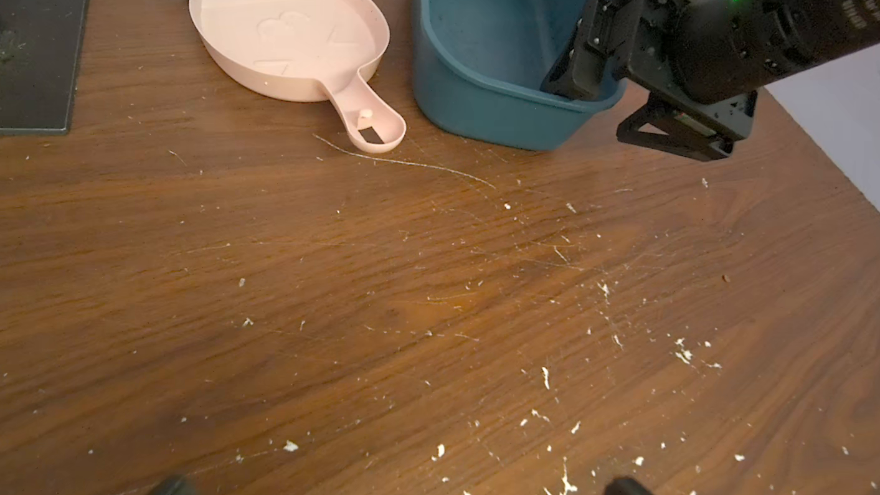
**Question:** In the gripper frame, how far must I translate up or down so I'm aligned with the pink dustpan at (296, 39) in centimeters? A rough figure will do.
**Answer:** Up: 7 cm

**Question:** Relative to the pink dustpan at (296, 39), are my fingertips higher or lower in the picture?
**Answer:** Lower

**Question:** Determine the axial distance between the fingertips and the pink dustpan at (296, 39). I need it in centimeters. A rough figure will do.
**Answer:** About 32 cm

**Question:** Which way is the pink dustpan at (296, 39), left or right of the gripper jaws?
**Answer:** Left

